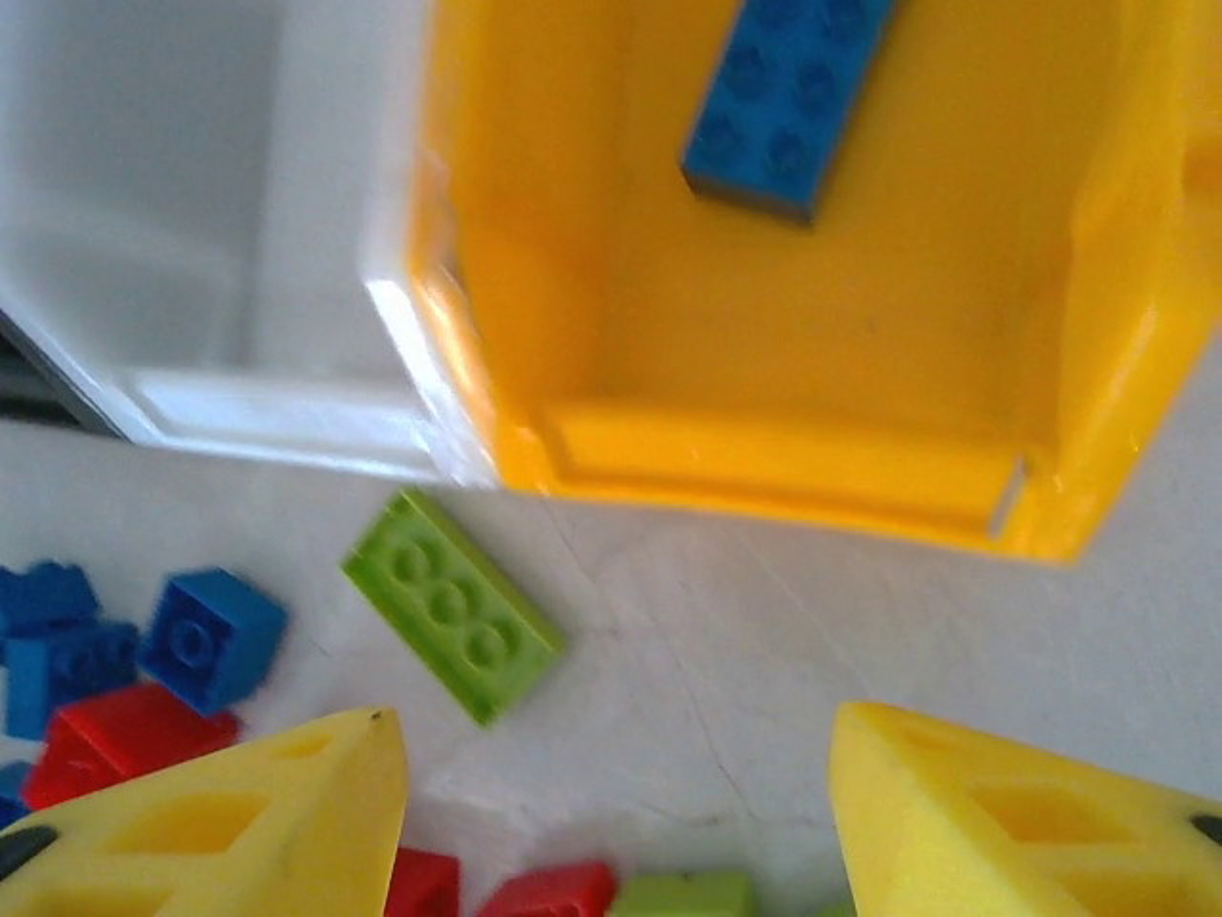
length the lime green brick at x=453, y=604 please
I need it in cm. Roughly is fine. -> about 6 cm
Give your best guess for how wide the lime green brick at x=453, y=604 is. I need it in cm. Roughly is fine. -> about 3 cm
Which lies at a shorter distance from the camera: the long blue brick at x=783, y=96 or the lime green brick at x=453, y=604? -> the long blue brick
